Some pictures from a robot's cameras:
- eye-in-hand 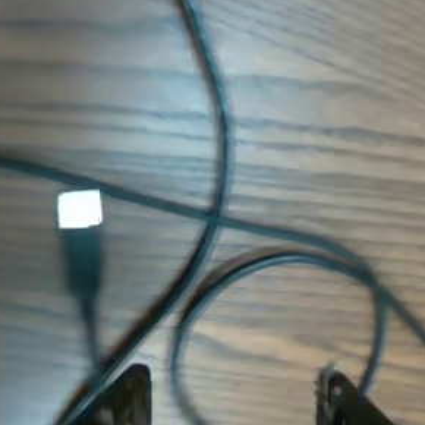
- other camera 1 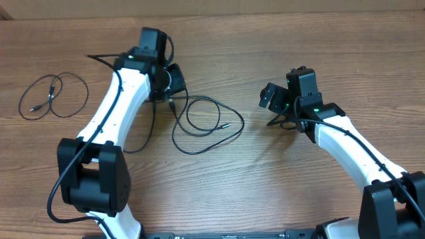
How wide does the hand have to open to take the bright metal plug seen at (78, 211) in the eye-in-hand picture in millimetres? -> The bright metal plug seen at (78, 211) in the eye-in-hand picture is approximately 16 millimeters in width.
